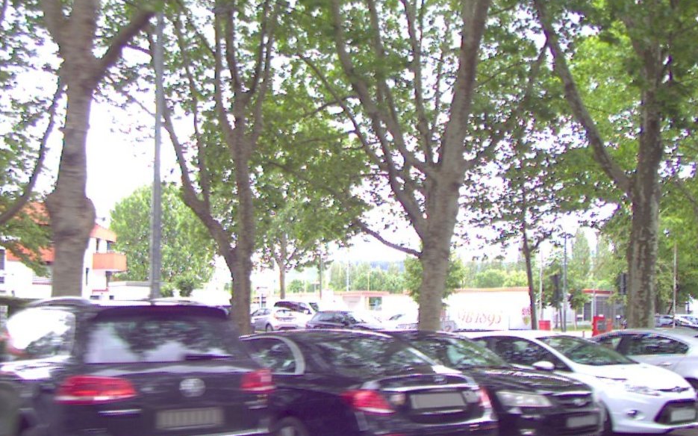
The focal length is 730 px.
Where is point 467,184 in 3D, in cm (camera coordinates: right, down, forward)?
(461, -122, 3073)

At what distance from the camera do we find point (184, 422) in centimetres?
502

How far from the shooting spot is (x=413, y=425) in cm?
636

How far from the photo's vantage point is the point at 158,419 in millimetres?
4955

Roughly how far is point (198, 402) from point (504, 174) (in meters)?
28.7

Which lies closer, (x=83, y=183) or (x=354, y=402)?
(x=354, y=402)

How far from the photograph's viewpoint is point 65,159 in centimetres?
968

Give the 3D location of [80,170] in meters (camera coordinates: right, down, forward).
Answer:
(-3.69, -0.65, 9.81)

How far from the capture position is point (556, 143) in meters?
29.7

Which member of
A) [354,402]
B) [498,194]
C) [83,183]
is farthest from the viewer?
[498,194]

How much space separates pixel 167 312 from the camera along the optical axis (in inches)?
205

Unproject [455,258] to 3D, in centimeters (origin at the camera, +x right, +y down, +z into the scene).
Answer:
(735, 285, 5409)

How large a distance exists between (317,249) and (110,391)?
1650 inches

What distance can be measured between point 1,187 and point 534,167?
1013 inches

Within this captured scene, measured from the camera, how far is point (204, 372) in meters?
5.20

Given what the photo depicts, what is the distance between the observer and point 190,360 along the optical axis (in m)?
5.19

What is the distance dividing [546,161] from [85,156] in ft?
64.9

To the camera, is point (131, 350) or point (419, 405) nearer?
point (131, 350)

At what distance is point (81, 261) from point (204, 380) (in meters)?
5.55

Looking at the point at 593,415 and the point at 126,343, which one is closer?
the point at 126,343

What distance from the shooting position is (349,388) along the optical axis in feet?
20.9

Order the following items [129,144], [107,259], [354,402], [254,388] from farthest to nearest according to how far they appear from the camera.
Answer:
[107,259]
[129,144]
[354,402]
[254,388]

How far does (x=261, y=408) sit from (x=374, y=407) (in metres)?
1.40
